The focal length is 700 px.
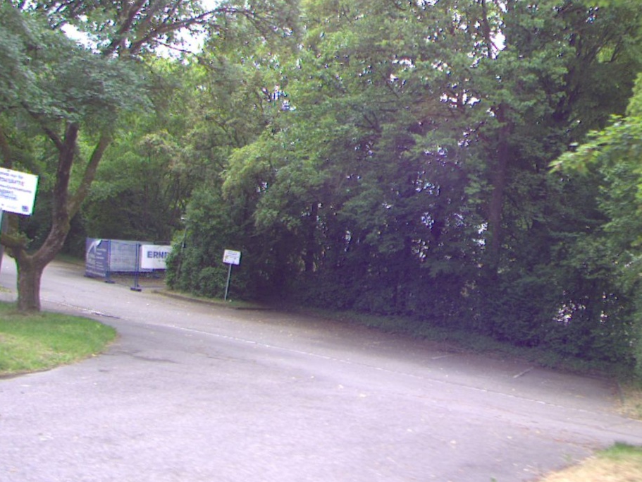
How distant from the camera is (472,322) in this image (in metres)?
23.7

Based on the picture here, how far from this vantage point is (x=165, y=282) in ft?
124

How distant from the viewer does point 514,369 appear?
60.2 feet

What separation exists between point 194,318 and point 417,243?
27.2ft

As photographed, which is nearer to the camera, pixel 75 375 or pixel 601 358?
pixel 75 375

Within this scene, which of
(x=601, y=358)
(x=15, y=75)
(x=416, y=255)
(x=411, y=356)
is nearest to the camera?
(x=15, y=75)

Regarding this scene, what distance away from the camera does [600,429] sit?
939 centimetres

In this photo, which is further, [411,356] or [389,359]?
[411,356]

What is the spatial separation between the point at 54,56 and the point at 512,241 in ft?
51.3

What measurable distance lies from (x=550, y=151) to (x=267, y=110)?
518 inches

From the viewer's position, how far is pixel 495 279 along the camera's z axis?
22918 millimetres

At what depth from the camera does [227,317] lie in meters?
23.9

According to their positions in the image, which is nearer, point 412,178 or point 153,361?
point 153,361

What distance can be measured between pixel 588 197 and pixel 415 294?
315 inches

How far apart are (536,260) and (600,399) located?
9.08 m

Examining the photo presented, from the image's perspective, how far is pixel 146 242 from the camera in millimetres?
39446

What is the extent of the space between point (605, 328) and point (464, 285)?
5573mm

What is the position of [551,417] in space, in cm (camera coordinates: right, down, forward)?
(353, 260, 1021)

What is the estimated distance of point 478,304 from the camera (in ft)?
75.4

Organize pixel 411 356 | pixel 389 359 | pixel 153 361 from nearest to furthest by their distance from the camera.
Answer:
pixel 153 361 < pixel 389 359 < pixel 411 356

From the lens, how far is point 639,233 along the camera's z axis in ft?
50.1

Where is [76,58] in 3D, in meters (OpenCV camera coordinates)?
(-3.76, -2.72, 11.72)

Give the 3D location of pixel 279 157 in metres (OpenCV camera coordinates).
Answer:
(-1.53, -3.07, 27.49)
